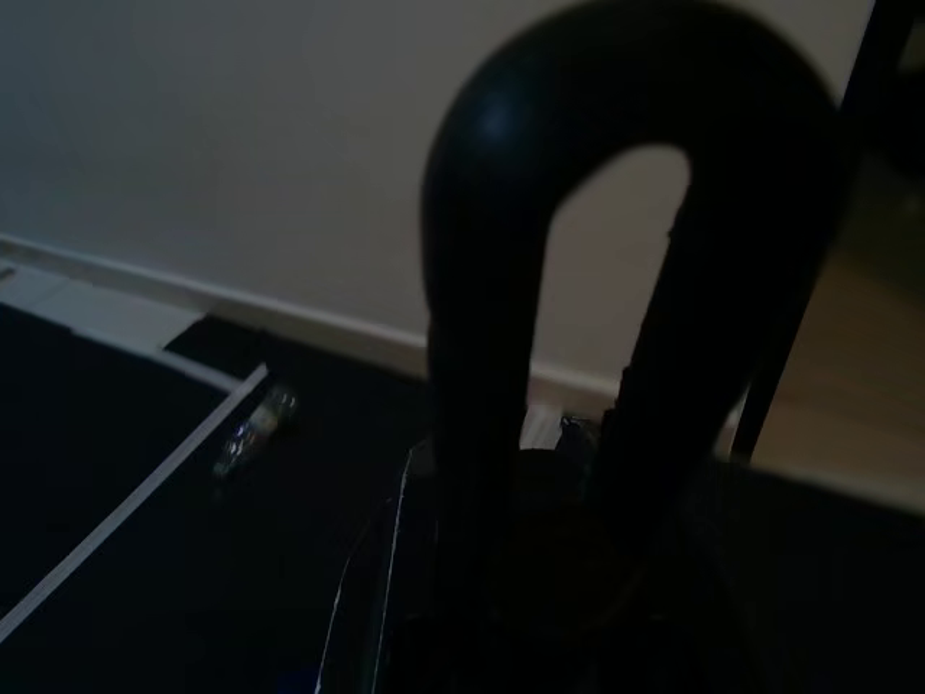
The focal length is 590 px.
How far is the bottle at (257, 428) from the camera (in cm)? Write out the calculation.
Actual size ~ 18.0 cm
Opposite edges: (214, 476), (293, 391)
Apparent size = sqrt((293 - 214)**2 + (476 - 391)**2) = 116 px
Distance from the camera = focal length * actual size / apparent size = 590 * 18.0 / 116 = 91.6 cm
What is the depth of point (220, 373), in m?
1.110
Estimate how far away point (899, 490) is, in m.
0.802
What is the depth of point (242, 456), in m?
0.945
